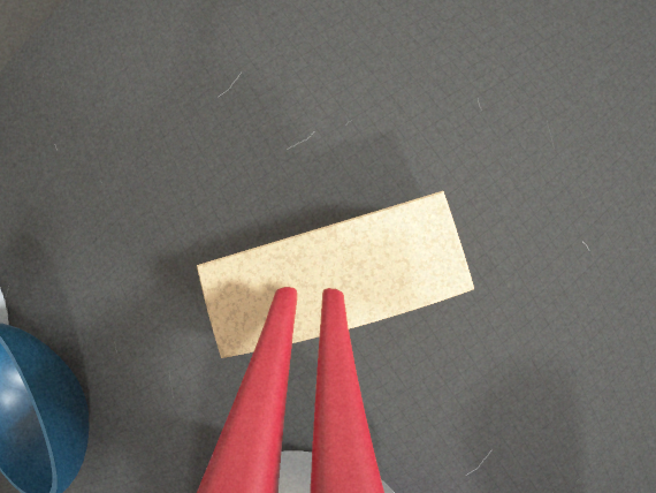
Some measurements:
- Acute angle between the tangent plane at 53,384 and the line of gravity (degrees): 15°
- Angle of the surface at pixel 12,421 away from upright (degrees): 26°
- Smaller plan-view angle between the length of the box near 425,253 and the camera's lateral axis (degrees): 16°
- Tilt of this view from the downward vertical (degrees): 9°
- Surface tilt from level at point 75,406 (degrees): 61°
